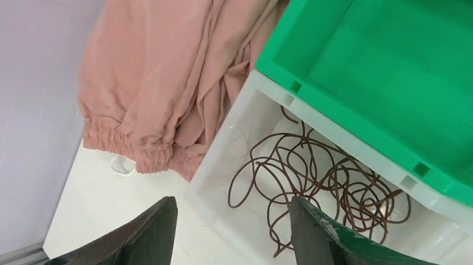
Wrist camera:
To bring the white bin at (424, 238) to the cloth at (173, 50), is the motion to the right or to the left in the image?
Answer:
Left
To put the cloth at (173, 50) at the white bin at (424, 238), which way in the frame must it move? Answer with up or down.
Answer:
Down
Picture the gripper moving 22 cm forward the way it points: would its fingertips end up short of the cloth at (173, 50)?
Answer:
No
